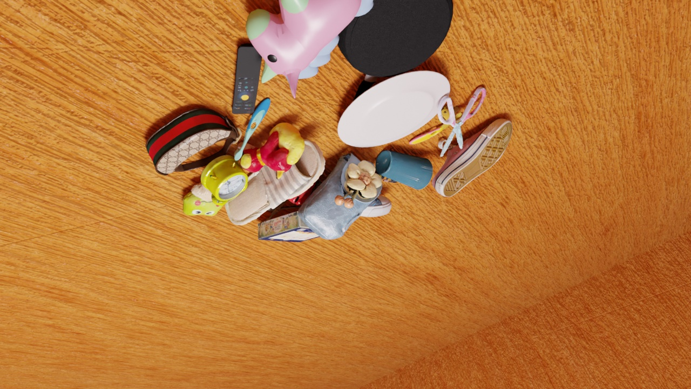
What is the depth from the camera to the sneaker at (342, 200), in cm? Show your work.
Edges: (312, 193), (391, 207)
Actual span across the view ≈ 19.2 cm
Span in pixels = √((391 - 312)² + (207 - 193)²) = 80 px
Focal length ≈ 500 px
Distance from the camera = focal length × actual span / span in pixels = 500 × 19.2 / 80 = 120.0 cm
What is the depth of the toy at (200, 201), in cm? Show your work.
Edges: (182, 205), (222, 205)
Actual span across the view ≈ 8.4 cm
Span in pixels = 222 - 182 = 40 px
Distance from the camera = focal length × actual span / span in pixels = 500 × 8.4 / 40 = 105.0 cm
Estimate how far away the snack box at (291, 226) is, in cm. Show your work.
Edges: (258, 239), (307, 226)
Actual span across the view ≈ 12.2 cm
Span in pixels = √((307 - 258)² + (239 - 226)²) = 51 px
Distance from the camera = focal length × actual span / span in pixels = 500 × 12.2 / 51 = 119.6 cm
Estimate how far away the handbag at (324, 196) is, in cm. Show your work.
Edges: (360, 161), (301, 220)
Actual span across the view ≈ 17.9 cm
Span in pixels = √((360 - 301)² + (220 - 161)²) = 83 px
Distance from the camera = focal length × actual span / span in pixels = 500 × 17.9 / 83 = 107.8 cm
